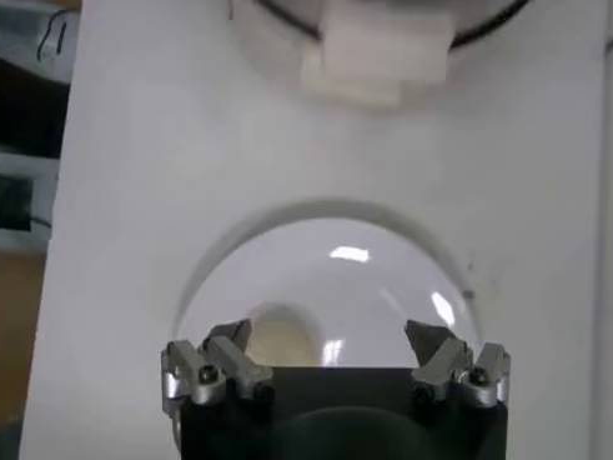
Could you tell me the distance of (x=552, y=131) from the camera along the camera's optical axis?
1.476 feet

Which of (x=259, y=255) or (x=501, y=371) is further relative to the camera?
(x=259, y=255)

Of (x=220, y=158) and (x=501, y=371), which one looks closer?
(x=501, y=371)

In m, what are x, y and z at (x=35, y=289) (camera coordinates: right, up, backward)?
(-0.790, -0.173, -1.188)

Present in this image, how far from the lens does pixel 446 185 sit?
0.438m

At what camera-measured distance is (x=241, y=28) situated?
0.434m

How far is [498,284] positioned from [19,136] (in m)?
0.950

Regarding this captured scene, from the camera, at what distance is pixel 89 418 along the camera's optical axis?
0.402 meters

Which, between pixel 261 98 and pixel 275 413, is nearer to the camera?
pixel 275 413

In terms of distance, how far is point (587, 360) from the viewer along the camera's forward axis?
438 millimetres

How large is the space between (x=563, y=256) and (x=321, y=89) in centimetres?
31.8

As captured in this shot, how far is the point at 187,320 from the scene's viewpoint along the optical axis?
1.282 feet

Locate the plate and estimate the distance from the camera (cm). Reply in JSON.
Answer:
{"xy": [381, 269], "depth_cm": 41.7}

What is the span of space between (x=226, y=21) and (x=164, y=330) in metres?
0.329

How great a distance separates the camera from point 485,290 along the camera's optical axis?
0.434 metres

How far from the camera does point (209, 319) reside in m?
0.396

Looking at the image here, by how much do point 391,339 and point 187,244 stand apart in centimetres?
23.0

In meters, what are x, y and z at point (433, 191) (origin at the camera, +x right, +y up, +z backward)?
(0.137, 0.041, -0.437)
